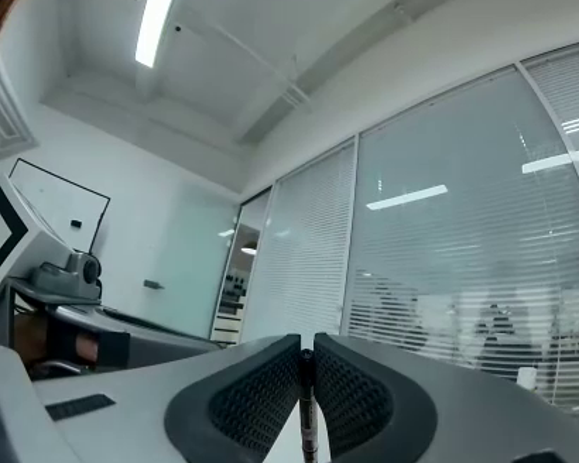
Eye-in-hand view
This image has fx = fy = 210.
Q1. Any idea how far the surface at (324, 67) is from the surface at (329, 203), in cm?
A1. 169.8

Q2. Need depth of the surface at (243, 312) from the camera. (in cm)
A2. 178.9

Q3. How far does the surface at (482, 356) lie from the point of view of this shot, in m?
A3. 0.478

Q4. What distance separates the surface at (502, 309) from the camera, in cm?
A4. 47.7

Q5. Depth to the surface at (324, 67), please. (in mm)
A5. 1936

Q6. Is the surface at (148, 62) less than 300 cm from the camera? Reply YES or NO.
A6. YES.

